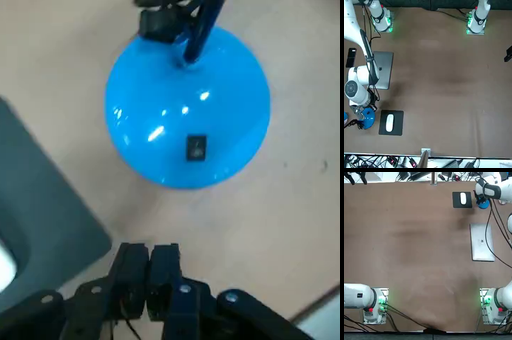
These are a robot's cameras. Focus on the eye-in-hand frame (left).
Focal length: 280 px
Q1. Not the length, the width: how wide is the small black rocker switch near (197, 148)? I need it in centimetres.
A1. 1.4

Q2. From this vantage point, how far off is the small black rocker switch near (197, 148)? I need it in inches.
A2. 7.7

